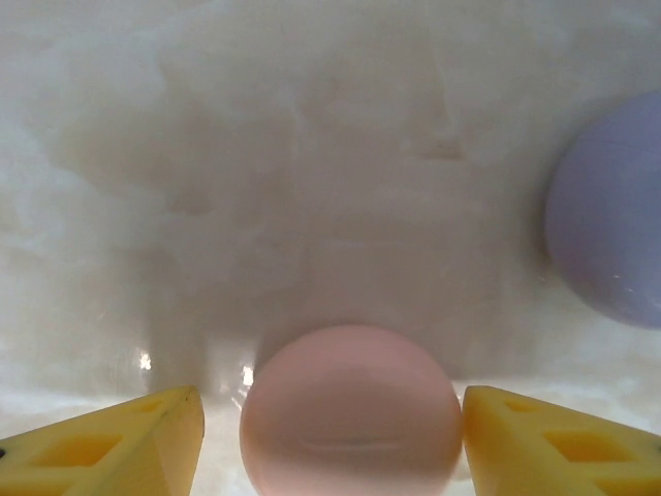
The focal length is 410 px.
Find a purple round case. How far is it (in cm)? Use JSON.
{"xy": [610, 207], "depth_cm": 7.4}
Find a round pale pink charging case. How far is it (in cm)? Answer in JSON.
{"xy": [352, 413], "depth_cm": 8.1}
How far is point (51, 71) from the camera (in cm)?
8.1
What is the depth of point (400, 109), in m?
0.09
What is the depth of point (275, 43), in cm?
8.1
